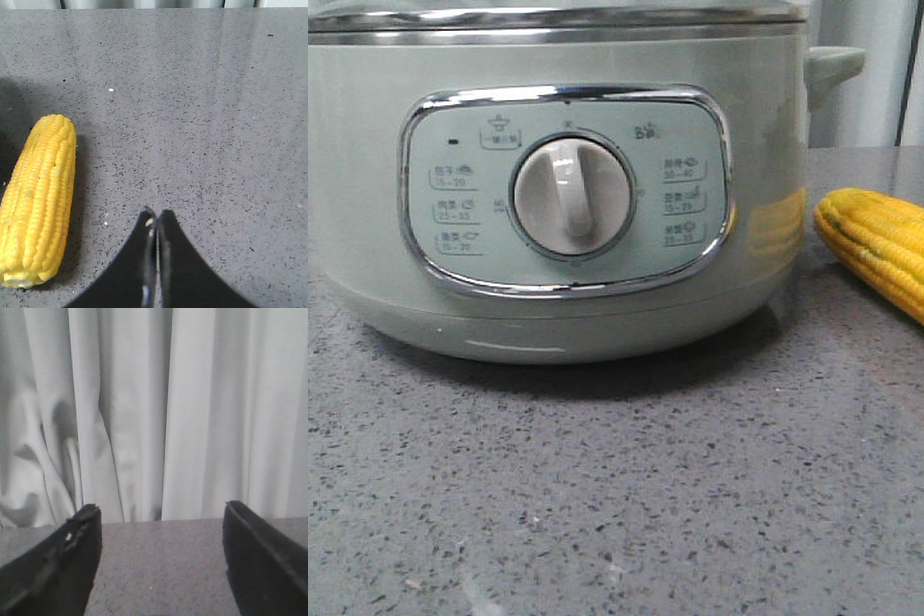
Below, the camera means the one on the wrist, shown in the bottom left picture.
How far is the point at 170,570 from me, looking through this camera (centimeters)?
49.1 cm.
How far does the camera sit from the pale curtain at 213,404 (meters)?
0.586 m.
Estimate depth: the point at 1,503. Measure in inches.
24.3 in.
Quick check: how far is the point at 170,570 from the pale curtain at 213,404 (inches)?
11.9 in.
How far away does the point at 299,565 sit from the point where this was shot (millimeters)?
71 mm.
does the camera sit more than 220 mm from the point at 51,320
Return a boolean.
True
